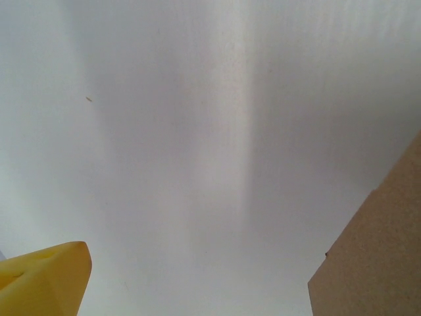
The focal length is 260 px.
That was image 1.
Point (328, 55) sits 11.6 centimeters from the camera.
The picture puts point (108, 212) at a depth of 24.2 centimeters.
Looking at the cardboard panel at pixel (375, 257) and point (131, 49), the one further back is point (131, 49).
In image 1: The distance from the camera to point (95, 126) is 19.4 centimeters.
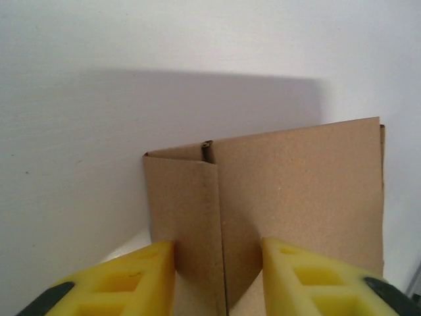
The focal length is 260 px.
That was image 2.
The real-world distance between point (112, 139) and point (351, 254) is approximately 13.9 centimeters.
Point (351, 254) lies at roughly 14.2 centimeters from the camera.
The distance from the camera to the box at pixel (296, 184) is 10.5 centimeters.
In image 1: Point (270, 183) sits 16.0 centimeters from the camera.
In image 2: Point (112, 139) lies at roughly 9.8 centimeters from the camera.
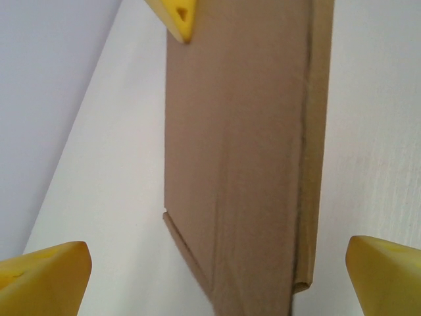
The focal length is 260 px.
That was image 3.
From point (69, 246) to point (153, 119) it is 28.4 centimeters.
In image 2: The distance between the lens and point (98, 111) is 9.4 centimeters.
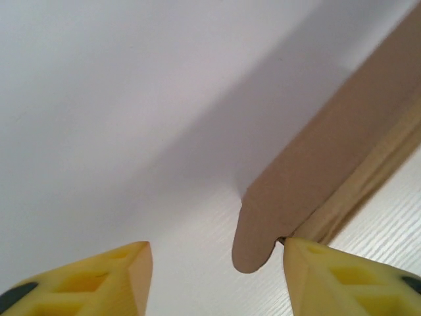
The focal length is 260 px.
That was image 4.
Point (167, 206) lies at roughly 23.1 centimeters from the camera.
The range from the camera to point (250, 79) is 24.2 centimeters.
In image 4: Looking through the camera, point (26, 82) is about 26.2 centimeters away.
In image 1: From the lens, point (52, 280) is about 7.5 centimeters away.
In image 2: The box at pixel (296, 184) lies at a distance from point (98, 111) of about 8.2 centimeters.
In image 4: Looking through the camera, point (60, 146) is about 24.9 centimeters away.
